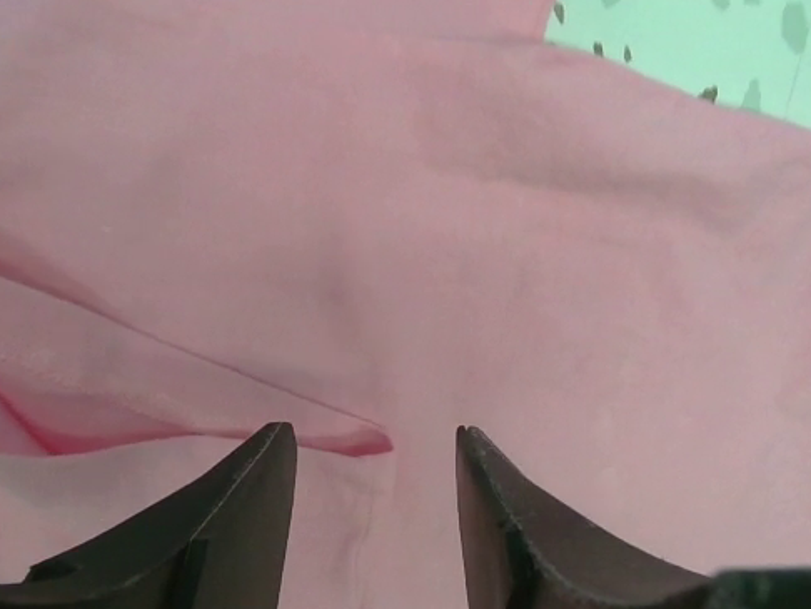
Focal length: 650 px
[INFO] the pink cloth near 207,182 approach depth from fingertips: 77 mm
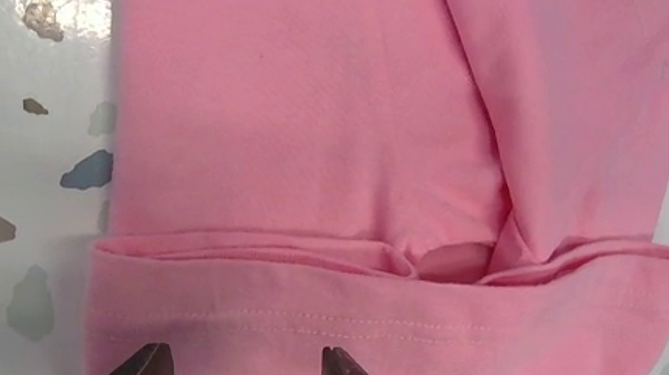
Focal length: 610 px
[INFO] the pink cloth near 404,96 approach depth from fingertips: 91 mm
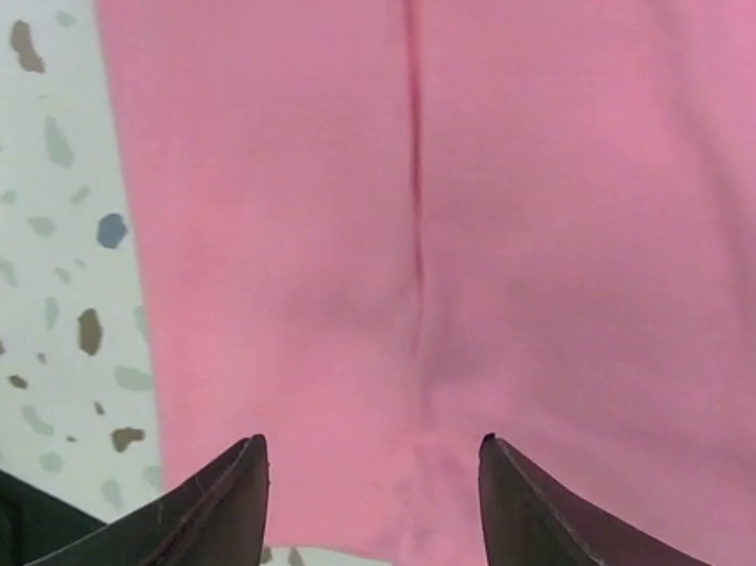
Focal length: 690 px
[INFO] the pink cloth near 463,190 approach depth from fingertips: 96 mm
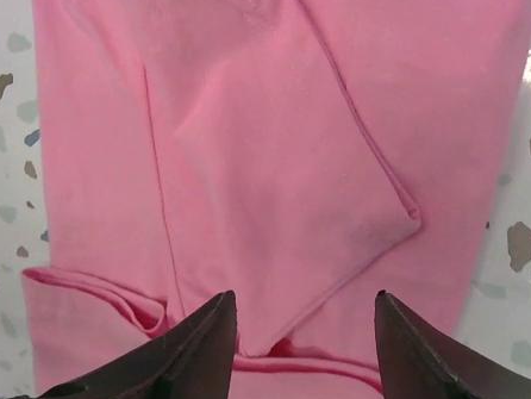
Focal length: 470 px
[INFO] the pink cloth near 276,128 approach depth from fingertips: 89 mm
